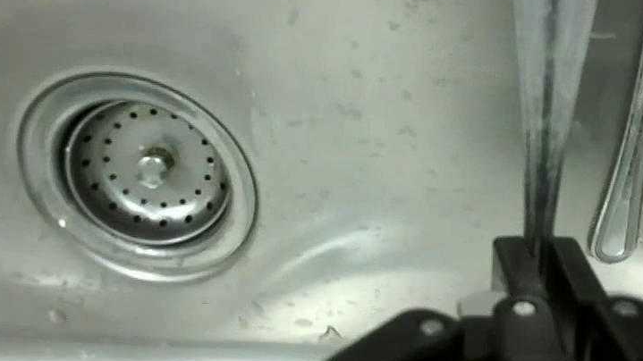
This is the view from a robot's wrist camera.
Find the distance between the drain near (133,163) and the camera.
32.7 cm
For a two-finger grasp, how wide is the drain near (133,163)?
11.4 cm
